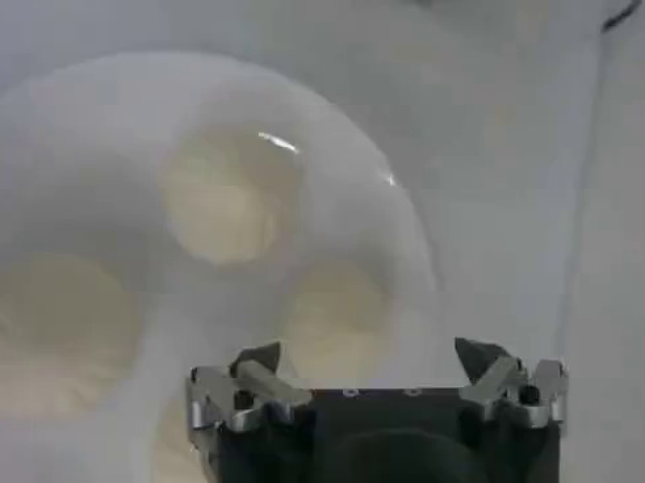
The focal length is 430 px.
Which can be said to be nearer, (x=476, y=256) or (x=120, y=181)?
(x=120, y=181)

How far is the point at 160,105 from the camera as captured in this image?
25.0cm

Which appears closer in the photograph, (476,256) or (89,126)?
(89,126)

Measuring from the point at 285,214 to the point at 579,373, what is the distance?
0.274m

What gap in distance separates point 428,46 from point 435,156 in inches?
3.20

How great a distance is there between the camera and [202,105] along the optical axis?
10.19 inches

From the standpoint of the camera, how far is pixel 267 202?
27.5cm

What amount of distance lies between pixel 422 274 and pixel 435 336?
0.047 m

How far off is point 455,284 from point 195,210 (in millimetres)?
195

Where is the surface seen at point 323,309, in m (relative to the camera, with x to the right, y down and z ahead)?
(0.001, 0.045, 0.289)

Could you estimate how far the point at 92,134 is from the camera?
0.238 m

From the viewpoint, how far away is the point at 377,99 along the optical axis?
0.994ft

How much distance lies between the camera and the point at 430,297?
31.6 centimetres

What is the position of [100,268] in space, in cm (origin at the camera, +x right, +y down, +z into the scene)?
(-12.2, 1.5, 24.3)

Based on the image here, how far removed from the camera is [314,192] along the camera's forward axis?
0.935 ft

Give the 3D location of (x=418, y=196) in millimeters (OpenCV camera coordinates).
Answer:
(72, -34, 315)

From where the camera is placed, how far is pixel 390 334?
0.304 metres

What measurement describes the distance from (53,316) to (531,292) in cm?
32.9

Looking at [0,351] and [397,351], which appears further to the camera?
[397,351]

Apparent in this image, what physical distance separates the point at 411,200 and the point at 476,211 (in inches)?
2.25

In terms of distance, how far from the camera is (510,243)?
13.20 inches
